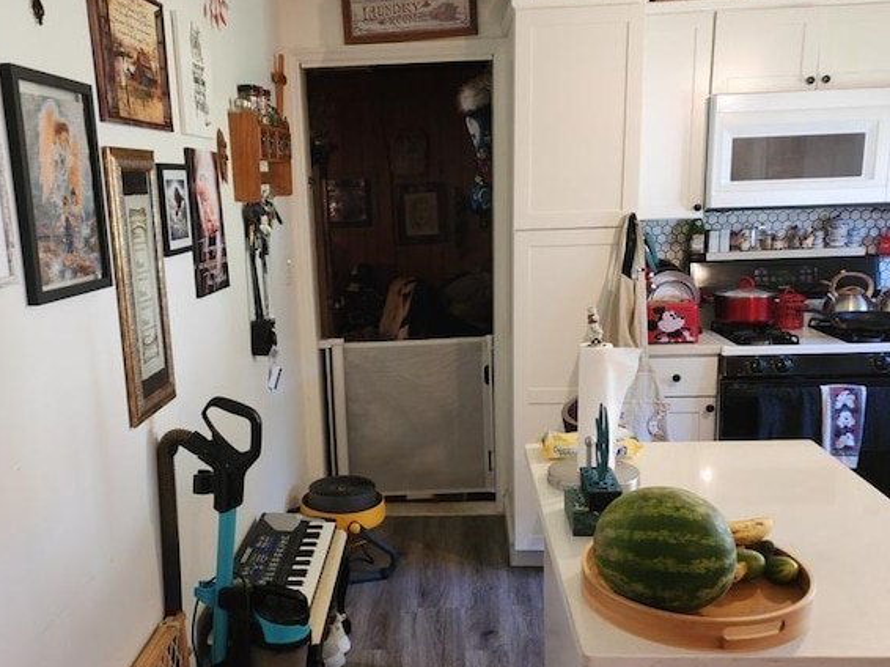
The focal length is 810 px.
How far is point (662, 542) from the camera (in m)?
1.164
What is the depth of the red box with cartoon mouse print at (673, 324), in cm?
335.4
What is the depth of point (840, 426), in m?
3.223
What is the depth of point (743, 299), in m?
3.469
